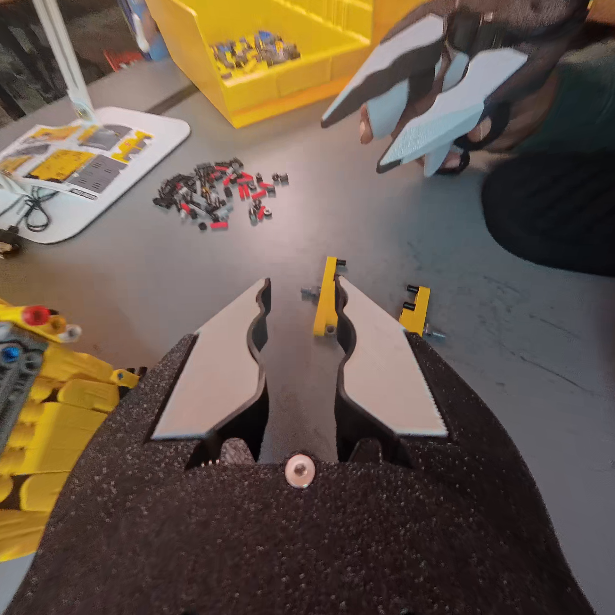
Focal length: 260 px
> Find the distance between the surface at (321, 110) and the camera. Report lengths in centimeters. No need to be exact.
~35 cm.
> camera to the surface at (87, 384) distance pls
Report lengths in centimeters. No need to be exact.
~12 cm.
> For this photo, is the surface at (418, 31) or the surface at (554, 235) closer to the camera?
The surface at (418, 31).
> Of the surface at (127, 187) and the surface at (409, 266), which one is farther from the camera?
The surface at (127, 187).
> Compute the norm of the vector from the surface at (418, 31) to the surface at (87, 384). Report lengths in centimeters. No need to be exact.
~28 cm.
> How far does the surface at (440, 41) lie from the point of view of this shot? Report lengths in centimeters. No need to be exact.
~17 cm.
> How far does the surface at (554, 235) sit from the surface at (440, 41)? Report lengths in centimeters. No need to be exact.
~16 cm.
